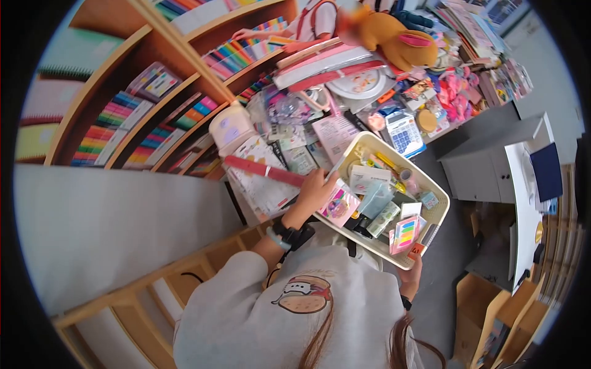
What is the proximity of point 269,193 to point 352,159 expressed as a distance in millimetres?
263

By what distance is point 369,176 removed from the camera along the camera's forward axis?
458mm

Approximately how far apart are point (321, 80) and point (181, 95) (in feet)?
1.288

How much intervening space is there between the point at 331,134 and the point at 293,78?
19.9 centimetres

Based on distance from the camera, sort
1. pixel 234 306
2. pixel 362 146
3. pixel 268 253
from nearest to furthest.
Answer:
pixel 234 306 → pixel 268 253 → pixel 362 146

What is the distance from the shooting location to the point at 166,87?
12.70 inches

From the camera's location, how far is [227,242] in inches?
27.37

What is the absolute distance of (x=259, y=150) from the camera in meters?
0.575

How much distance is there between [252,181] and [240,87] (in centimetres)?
29.6

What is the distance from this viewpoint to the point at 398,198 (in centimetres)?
48.4

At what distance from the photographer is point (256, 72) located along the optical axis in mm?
478

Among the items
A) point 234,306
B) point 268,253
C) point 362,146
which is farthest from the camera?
point 362,146

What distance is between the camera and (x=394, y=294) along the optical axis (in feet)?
0.840

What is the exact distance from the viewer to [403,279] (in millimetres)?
426

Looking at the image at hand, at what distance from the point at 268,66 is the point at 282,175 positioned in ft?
1.095

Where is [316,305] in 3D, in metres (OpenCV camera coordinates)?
(0.018, 0.153, 0.196)

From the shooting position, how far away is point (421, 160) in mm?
1190

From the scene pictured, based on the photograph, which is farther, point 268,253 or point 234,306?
point 268,253

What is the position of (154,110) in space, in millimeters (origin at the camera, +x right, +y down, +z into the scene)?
(-394, -187, 362)

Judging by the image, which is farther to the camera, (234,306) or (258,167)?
(258,167)

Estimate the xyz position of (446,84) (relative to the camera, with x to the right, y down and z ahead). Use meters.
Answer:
(0.581, -0.388, 0.519)

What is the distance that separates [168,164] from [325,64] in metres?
0.721

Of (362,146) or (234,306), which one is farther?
(362,146)
